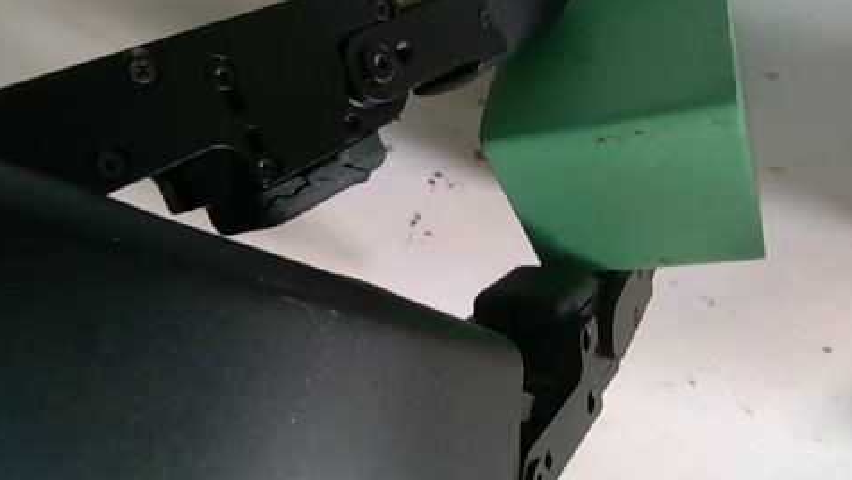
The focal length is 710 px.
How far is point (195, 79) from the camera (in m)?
0.084
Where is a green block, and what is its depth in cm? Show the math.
Position in the image: (614, 129)
Opposite edges: (483, 147), (743, 107)
Size in pixels = √((743 - 483)² + (147 - 107)²) = 263 px
Physical size ≈ 4.3 cm
Distance from the camera = focal length · physical size / size in pixels = 710 · 4.3 / 263 = 11.6 cm
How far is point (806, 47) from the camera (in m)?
0.161
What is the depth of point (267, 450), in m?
0.064
